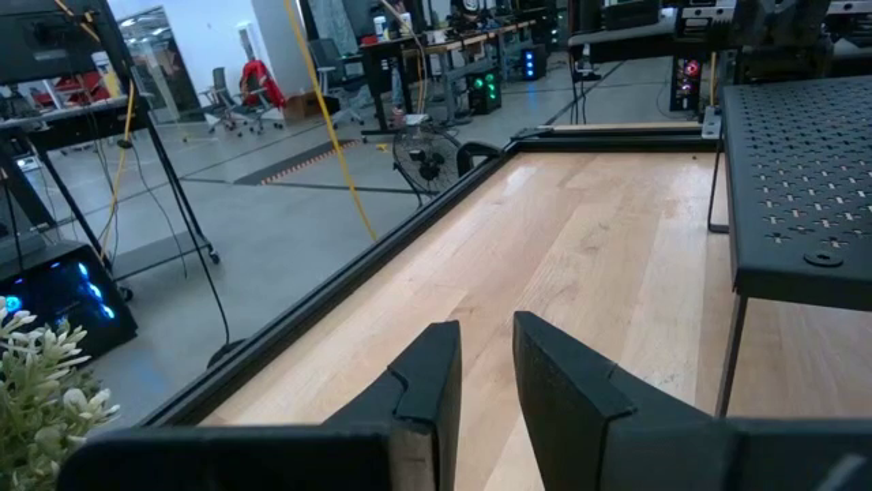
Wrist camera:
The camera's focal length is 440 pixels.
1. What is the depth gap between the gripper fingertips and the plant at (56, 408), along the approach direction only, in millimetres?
23 millimetres
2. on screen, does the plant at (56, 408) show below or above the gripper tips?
below
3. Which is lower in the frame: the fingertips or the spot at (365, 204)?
the fingertips
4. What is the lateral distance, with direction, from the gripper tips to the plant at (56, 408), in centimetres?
left: 14 centimetres
